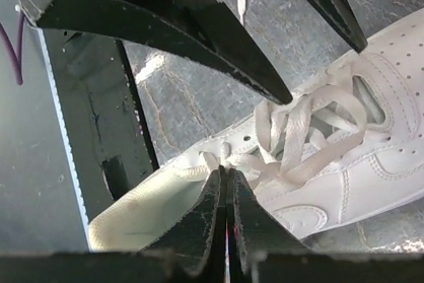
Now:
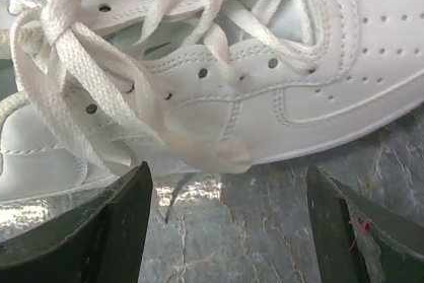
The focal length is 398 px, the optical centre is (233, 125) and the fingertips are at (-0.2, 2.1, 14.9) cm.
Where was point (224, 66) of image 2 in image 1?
[327, 152]
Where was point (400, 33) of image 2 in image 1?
out of view
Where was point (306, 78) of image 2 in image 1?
[388, 144]
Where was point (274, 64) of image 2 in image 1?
[360, 141]
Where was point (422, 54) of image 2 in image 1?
out of view
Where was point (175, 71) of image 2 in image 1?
[297, 163]
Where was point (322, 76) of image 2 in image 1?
[398, 140]
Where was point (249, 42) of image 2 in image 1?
[338, 132]
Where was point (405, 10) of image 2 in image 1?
out of view
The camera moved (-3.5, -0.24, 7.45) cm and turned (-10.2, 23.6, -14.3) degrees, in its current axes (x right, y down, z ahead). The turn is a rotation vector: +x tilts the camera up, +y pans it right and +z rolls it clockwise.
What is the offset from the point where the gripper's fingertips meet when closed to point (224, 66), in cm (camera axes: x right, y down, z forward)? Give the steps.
Same point in image 1: (327, 152)
Lens distortion: small
Corrected for the turn = (327, 152) rotated by (10.2, -23.6, 14.3) degrees = (161, 82)
Shift in x = 161 - 224 = -63 px
Pixels from centre = 161 - 233 = -72 px
Depth = (focal length × move right - pixels from centre × move ahead) / shift = (398 × (-3.5) - (-72) × 7.45) / (-63) = (-1393 - (-536.4)) / (-63) = -856.6 / (-63) = 13.6 cm
Right of the camera = (x - centre x) × depth / focal length = (224 - 233) × 13.6 / 398 = -0.3 cm
Down from the camera = (y - centre y) × depth / focal length = (66 - 125) × 13.6 / 398 = -2.0 cm
Offset = (right, down, depth) - fingertips = (-0.3, -2.0, 13.6) - (-0.2, 2.1, 14.9) = (-0.1, -4.1, -1.3) cm
Would the fingertips close on that exact spot? no
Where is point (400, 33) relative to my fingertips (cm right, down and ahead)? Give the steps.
Same point in image 1: out of view, so can't triangulate
Depth by eye ≈ 14.6 cm
Right of the camera = (x - centre x) × depth / focal length = (400 - 233) × 14.6 / 398 = 6.1 cm
Down from the camera = (y - centre y) × depth / focal length = (33 - 125) × 14.6 / 398 = -3.4 cm
Offset = (right, down, depth) - fingertips = (6.1, -3.4, 14.6) - (-0.2, 2.1, 14.9) = (6.3, -5.5, -0.3) cm
Would the fingertips close on that exact spot? no
